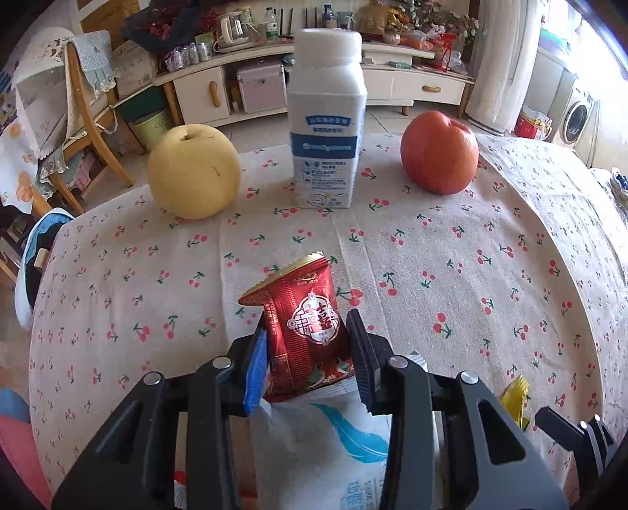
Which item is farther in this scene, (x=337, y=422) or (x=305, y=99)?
(x=305, y=99)

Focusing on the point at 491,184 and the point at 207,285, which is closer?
the point at 207,285

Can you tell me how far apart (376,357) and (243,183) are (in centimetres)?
19.5

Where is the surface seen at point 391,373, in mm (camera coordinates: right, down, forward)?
(28, 40, 72)

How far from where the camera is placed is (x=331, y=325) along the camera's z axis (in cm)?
10.8

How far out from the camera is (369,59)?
0.891 m

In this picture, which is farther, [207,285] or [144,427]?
[207,285]

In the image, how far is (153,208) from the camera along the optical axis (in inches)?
8.23

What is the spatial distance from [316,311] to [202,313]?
0.088 m

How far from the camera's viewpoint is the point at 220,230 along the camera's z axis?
7.39 inches

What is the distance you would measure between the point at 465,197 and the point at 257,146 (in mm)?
1035

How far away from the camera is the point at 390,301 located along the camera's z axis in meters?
0.150

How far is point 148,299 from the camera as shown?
0.156 metres

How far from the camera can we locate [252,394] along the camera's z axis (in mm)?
68

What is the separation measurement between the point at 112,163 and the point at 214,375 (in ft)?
4.288

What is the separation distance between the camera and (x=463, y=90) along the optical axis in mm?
1011

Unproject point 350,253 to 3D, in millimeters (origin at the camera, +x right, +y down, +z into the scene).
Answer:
(29, -2, 171)

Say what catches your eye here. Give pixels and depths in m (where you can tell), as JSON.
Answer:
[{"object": "wooden chair", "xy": [90, 118]}, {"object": "red snack wrapper", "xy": [306, 329], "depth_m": 0.106}, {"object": "white milk bottle", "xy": [325, 130], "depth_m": 0.133}, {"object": "cherry-print tablecloth", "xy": [451, 255], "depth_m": 0.165}, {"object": "yellow pear", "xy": [194, 170], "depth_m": 0.151}, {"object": "red apple", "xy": [439, 151], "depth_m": 0.165}]
